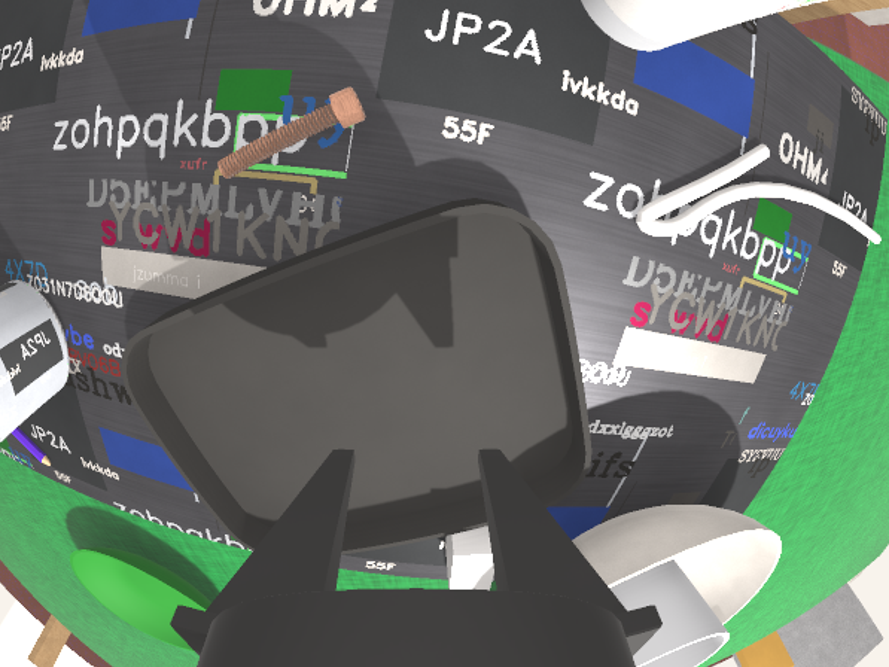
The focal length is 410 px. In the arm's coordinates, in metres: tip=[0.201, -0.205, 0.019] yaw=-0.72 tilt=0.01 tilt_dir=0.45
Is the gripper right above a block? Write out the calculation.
Block: at (469, 560)
Going straight down, the gripper lands at: (416, 394)
Gap right in the image ~ 0.024 m
Gap up in the image ~ -0.073 m
Image right, in the arm's axes = (cos(yaw), sin(yaw)) = (cos(-0.72), sin(-0.72)) = (0.752, -0.659)
Image up, in the arm's axes = (-sin(yaw), cos(yaw)) = (0.659, 0.752)
Move = gap right * image right + gap up * image up = 0.024 * (0.752, -0.659) + (-0.073) * (0.659, 0.752) = (-0.030, -0.071) m
Goal = tip + move = (0.201, -0.205) + (-0.030, -0.071) = (0.171, -0.276) m
Distance to move = sqrt((-0.030)**2 + (-0.071)**2) = 0.077 m
Lined up (within 0.02 m)? 0.077 >= 0.02, so no
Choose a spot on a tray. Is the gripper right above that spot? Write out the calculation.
Tray: at (374, 377)
Going straight down, the gripper lands at: (416, 394)
Gap right in the image ~ -0.016 m
Gap up in the image ~ 0.008 m
Image right, in the arm's axes = (cos(yaw), sin(yaw)) = (cos(-0.72), sin(-0.72)) = (0.752, -0.659)
Image up, in the arm's axes = (-sin(yaw), cos(yaw)) = (0.659, 0.752)
Move = gap right * image right + gap up * image up = -0.016 * (0.752, -0.659) + 0.008 * (0.659, 0.752) = (-0.007, 0.017) m
Goal = tip + move = (0.201, -0.205) + (-0.007, 0.017) = (0.194, -0.188) m
Distance to move = sqrt((-0.007)**2 + 0.017**2) = 0.018 m
Lined up (within 0.02 m)? 0.018 < 0.02, so yes
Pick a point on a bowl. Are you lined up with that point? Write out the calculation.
Bowl: at (137, 590)
Going straight down, the gripper lands at: (416, 394)
Gap right in the image ~ -0.239 m
Gap up in the image ~ -0.219 m
Image right, in the arm's axes = (cos(yaw), sin(yaw)) = (cos(-0.72), sin(-0.72)) = (0.752, -0.659)
Image up, in the arm's axes = (-sin(yaw), cos(yaw)) = (0.659, 0.752)
Move = gap right * image right + gap up * image up = -0.239 * (0.752, -0.659) + (-0.219) * (0.659, 0.752) = (-0.324, -0.007) m
Goal = tip + move = (0.201, -0.205) + (-0.324, -0.007) = (-0.123, -0.212) m
Distance to move = sqrt((-0.324)**2 + (-0.007)**2) = 0.324 m
Lined up (within 0.02 m)? 0.324 >= 0.02, so no
